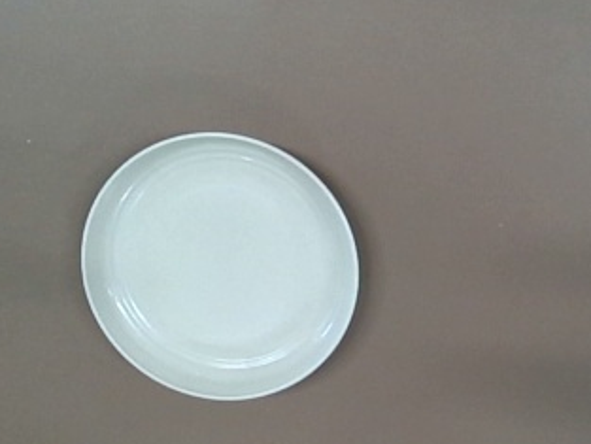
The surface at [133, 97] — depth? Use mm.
533 millimeters.
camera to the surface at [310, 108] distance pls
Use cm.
51.7 centimeters.
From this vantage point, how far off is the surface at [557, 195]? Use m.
0.505 meters.
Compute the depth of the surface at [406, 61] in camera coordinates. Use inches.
19.7 inches.
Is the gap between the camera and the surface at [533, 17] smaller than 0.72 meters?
Yes.
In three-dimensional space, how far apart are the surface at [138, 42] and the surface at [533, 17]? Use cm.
26.9 centimeters.
